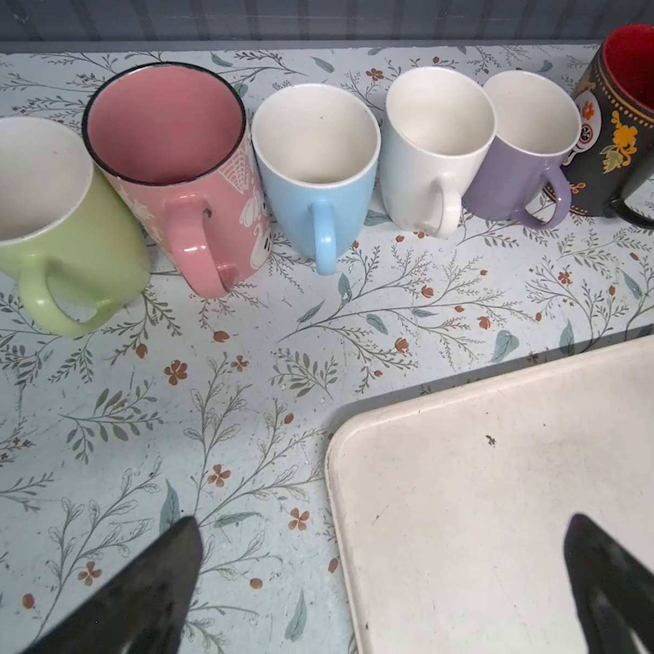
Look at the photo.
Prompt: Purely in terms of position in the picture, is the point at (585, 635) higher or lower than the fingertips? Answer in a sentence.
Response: The point at (585, 635) is lower in the picture.

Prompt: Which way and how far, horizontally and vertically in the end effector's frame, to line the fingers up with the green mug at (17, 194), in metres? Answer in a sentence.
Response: Aligning the claw with the green mug at (17, 194) in the tool frame takes 0.232 m left and 0.054 m up.

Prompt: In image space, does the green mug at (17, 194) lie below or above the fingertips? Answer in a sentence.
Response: The green mug at (17, 194) appears above the fingertips in the image.

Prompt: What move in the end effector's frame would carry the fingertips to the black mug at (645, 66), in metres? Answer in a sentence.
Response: The TCP reaches the black mug at (645, 66) after a tool-frame translation of 0.244 m right, 0.137 m up and 0.333 m forward.

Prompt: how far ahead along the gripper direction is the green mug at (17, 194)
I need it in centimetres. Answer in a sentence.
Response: The forward distance from the fingertips along the gripper's pointing direction to the green mug at (17, 194) is 18.8 cm.

